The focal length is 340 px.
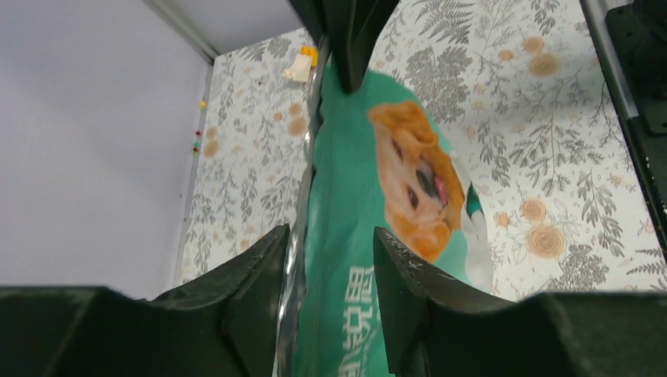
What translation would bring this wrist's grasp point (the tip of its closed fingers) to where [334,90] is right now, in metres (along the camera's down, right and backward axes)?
(-0.071, 0.002, -0.025)

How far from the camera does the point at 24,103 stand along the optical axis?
18.04 inches

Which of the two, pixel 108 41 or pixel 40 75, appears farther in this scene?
pixel 108 41

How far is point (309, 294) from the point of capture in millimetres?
139

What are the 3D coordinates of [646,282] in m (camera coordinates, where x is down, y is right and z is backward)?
(0.099, 0.341, -0.366)

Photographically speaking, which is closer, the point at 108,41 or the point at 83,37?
the point at 83,37

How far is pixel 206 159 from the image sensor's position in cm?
69.8

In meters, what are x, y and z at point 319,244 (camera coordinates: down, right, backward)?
(0.023, -0.007, -0.149)

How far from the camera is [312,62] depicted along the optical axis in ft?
2.03

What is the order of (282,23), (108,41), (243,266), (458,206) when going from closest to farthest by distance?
(243,266) < (458,206) < (108,41) < (282,23)

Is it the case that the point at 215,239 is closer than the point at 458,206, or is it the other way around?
the point at 458,206

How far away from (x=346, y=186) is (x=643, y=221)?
1.340 feet

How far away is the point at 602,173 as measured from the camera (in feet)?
1.36

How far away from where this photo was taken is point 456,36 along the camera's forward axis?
56.3 centimetres

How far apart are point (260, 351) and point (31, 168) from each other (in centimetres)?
54.4

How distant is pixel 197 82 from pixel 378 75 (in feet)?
2.24

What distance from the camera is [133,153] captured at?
0.60 metres

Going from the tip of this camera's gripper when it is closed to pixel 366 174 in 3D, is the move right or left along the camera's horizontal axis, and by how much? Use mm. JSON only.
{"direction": "right", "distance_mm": 20}

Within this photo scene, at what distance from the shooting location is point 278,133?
646mm

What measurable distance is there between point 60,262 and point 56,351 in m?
0.58

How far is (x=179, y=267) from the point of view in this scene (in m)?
0.63

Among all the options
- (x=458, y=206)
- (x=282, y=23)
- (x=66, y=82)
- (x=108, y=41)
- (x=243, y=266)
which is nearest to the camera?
(x=243, y=266)

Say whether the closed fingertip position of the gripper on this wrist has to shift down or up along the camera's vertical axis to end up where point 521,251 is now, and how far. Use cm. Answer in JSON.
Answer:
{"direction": "down", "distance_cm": 5.6}

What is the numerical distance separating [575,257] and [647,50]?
26.9 centimetres

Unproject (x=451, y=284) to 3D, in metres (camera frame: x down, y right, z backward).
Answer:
(0.023, 0.029, -0.084)

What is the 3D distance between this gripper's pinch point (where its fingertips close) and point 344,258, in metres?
0.02
